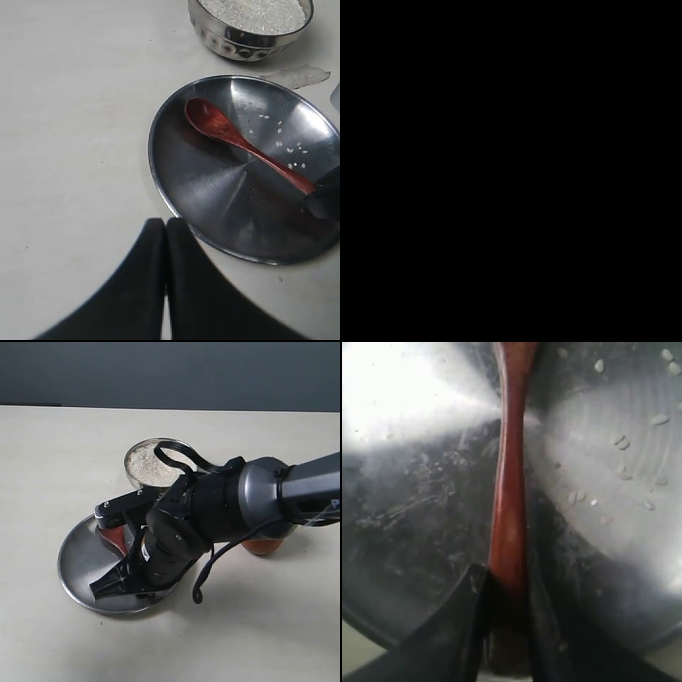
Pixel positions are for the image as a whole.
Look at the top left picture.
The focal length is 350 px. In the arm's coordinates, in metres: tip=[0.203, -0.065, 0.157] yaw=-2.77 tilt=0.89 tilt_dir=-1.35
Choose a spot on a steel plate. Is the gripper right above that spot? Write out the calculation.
Steel plate: at (197, 188)
Going straight down, the gripper lands at: (118, 305)
Gap right in the picture ≈ 0.065 m
Gap up in the picture ≈ 0.099 m
Picture right, in the arm's axes = (cos(yaw), sin(yaw)) = (cos(-2.77), sin(-2.77)) = (-0.932, -0.363)
Picture up, in the arm's axes = (-sin(yaw), cos(yaw)) = (0.363, -0.932)
Move = gap right · picture right + gap up · picture up = 0.065 · (-0.932, -0.363) + 0.099 · (0.363, -0.932) = (-0.025, -0.116) m
New position = tip + move = (0.203, -0.065) + (-0.025, -0.116) = (0.178, -0.181) m
Distance to move = √((-0.025)² + (-0.116)²) = 0.119 m
Lined up (within 0.02 m)? 0.119 ≥ 0.02, so no
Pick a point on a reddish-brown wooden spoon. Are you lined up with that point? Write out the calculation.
Reddish-brown wooden spoon: at (242, 142)
Going straight down, the gripper lands at: (118, 305)
Gap right in the picture ≈ 0.112 m
Gap up in the picture ≈ 0.153 m
Picture right, in the arm's axes = (cos(yaw), sin(yaw)) = (cos(-2.77), sin(-2.77)) = (-0.932, -0.363)
Picture up, in the arm's axes = (-sin(yaw), cos(yaw)) = (0.363, -0.932)
Move = gap right · picture right + gap up · picture up = 0.112 · (-0.932, -0.363) + 0.153 · (0.363, -0.932) = (-0.049, -0.183) m
New position = tip + move = (0.203, -0.065) + (-0.049, -0.183) = (0.154, -0.248) m
Distance to move = √((-0.049)² + (-0.183)²) = 0.189 m
Lined up (within 0.02 m)? 0.189 ≥ 0.02, so no
